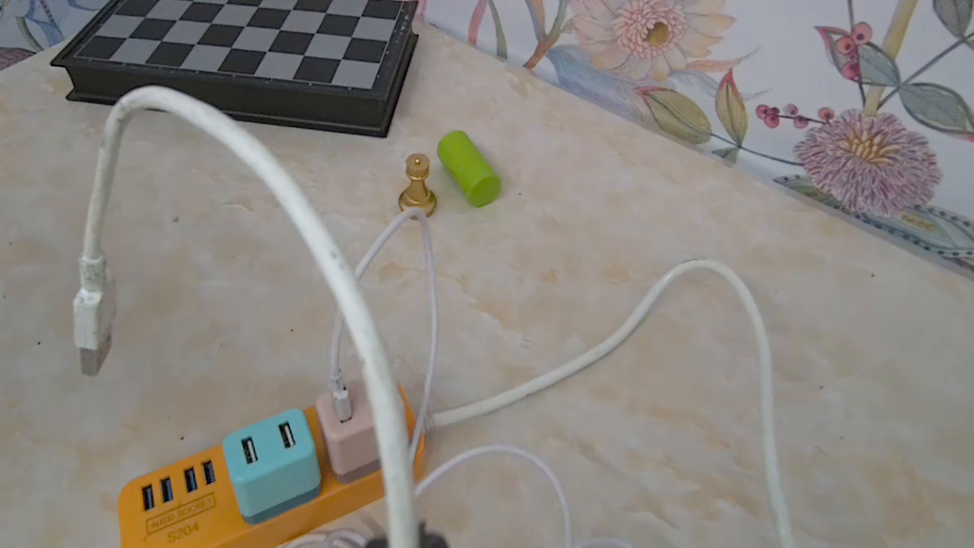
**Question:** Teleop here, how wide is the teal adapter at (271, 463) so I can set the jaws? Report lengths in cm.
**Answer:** The teal adapter at (271, 463): about 3.9 cm.

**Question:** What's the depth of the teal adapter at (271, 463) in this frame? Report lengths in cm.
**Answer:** About 28.7 cm.

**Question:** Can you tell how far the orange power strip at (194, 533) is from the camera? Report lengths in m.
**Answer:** That's 0.312 m.

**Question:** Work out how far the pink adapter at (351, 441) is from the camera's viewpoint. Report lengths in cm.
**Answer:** Its depth is about 29.8 cm.

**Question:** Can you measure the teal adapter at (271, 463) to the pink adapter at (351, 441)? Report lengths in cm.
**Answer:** That's roughly 3.8 cm.

